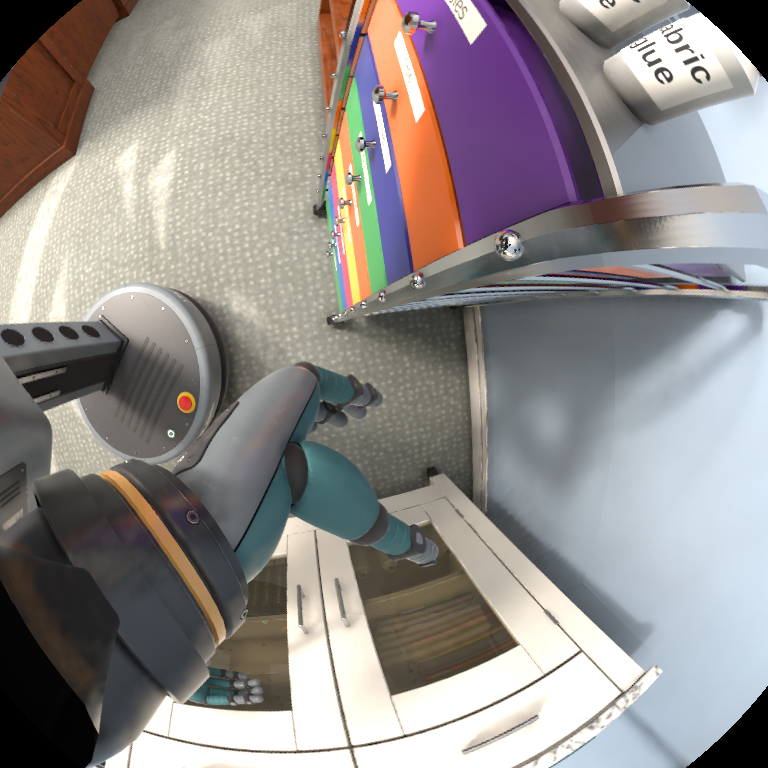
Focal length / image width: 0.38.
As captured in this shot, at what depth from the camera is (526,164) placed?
3.09 inches

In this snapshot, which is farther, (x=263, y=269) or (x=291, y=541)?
(x=263, y=269)

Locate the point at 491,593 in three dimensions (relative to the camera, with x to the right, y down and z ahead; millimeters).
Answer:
(204, 398, 435)

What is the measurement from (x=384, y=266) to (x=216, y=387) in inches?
20.53

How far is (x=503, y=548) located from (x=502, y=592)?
0.416ft

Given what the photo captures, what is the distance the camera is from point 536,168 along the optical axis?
7.5cm

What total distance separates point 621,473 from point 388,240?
1.864ft

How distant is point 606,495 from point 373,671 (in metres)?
0.545

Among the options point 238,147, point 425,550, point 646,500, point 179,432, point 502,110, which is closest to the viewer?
point 502,110

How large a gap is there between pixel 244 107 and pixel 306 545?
4.469ft

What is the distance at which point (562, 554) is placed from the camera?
583mm

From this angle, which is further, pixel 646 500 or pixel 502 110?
pixel 646 500

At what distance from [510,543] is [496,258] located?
0.666 m

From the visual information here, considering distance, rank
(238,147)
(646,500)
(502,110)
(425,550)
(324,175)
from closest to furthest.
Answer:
(502,110)
(425,550)
(646,500)
(324,175)
(238,147)

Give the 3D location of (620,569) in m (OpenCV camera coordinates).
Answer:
(0.502, 0.394, 0.391)

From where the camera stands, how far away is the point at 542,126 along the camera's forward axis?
63mm

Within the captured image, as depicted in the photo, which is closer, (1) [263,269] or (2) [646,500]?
(2) [646,500]

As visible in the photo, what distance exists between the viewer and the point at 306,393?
118mm

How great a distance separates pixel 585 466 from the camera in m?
0.514

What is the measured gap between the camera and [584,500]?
517mm

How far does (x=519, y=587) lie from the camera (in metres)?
0.430

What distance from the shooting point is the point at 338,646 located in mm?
362

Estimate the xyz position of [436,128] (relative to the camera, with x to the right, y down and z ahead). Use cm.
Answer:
(3.1, -14.9, 12.5)
